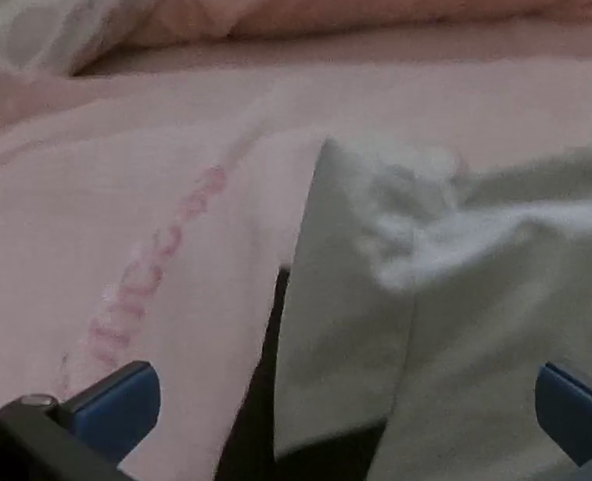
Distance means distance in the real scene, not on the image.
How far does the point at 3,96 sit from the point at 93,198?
22.4 centimetres

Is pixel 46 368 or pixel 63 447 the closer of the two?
pixel 63 447

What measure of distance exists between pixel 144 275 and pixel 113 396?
192 millimetres

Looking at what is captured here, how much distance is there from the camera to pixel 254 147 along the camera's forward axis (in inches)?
15.15

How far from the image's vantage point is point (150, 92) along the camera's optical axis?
49.1cm

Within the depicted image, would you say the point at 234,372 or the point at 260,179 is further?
the point at 260,179

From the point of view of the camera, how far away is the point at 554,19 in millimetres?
574

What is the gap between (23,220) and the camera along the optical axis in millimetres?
360

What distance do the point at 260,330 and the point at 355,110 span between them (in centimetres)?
20.7

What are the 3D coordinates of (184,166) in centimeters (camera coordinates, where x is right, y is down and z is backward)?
(-7.3, -4.8, -37.8)

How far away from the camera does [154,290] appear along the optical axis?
294 millimetres

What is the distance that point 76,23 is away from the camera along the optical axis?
1.792 ft

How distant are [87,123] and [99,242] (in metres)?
0.169

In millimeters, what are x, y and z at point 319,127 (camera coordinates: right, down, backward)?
(15, -77, -396)

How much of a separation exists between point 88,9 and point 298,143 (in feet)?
1.075

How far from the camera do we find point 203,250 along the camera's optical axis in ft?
1.023

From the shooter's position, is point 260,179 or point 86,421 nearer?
point 86,421

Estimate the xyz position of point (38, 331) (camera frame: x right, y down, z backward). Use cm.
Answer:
(-13.4, 4.6, -28.3)

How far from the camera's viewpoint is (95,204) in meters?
0.361

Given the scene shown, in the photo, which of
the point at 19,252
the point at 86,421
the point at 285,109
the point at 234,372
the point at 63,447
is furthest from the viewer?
the point at 285,109

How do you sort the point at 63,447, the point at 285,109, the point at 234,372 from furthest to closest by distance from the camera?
the point at 285,109 → the point at 234,372 → the point at 63,447

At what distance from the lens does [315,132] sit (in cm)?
38.8

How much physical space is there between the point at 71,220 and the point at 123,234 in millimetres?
46
